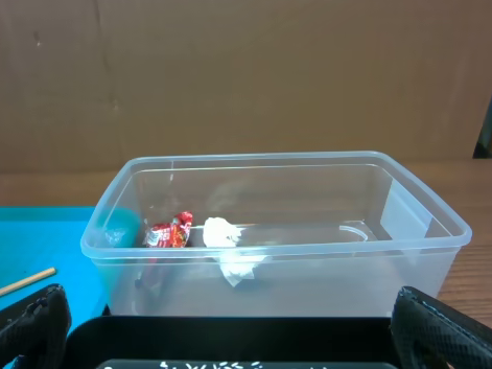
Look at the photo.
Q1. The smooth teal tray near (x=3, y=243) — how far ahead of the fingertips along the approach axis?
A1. About 28 centimeters.

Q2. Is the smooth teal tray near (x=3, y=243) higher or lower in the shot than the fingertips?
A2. Higher.

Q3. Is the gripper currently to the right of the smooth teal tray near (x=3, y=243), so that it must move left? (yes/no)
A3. Yes.

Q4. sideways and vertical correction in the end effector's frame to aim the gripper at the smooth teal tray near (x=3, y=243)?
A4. 29 centimeters to the left, 18 centimeters down.

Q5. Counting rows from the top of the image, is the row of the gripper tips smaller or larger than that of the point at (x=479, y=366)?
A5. Smaller.

